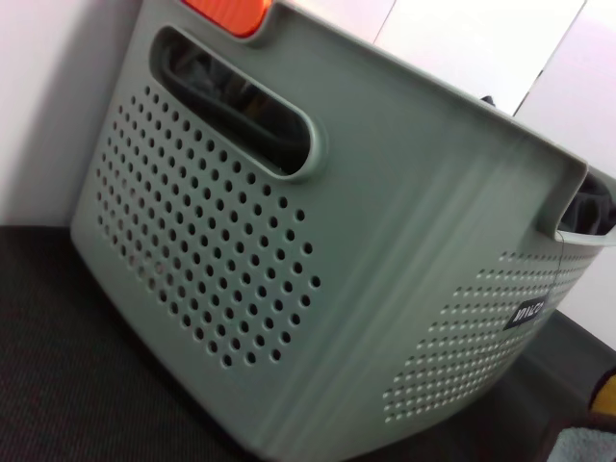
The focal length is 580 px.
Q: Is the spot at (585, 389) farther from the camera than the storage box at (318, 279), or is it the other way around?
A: I think the spot at (585, 389).
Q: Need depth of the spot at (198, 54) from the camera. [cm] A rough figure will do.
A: I'd estimate 28 cm.
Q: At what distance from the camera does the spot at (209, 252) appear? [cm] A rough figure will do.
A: Looks like 27 cm.
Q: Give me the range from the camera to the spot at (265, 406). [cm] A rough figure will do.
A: It's 26 cm away.
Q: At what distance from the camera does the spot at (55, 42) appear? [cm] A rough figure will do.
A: 32 cm.
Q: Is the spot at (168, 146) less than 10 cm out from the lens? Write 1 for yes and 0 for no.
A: 0
